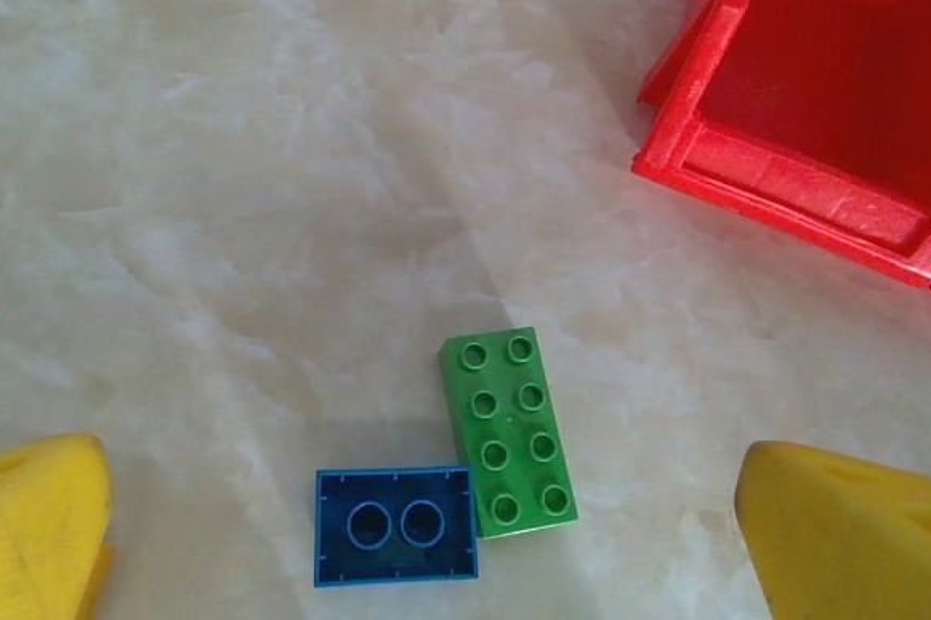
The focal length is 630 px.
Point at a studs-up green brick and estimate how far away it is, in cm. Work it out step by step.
Location: (499, 396)
Edge pixels: (483, 334), (528, 529)
Span in pixels = √((528 - 483)² + (529 - 334)²) = 200 px
Physical span ≈ 6.2 cm
Distance = focal length · physical span / span in pixels = 630 · 6.2 / 200 = 19.5 cm
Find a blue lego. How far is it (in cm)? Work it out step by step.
Location: (394, 524)
Edge pixels: (316, 528), (473, 524)
Span in pixels = √((473 - 316)² + (528 - 524)²) = 157 px
Physical span ≈ 4.7 cm
Distance = focal length · physical span / span in pixels = 630 · 4.7 / 157 = 18.9 cm
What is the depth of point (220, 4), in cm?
28.2
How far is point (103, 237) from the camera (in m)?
0.233
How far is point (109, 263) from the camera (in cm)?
23.0
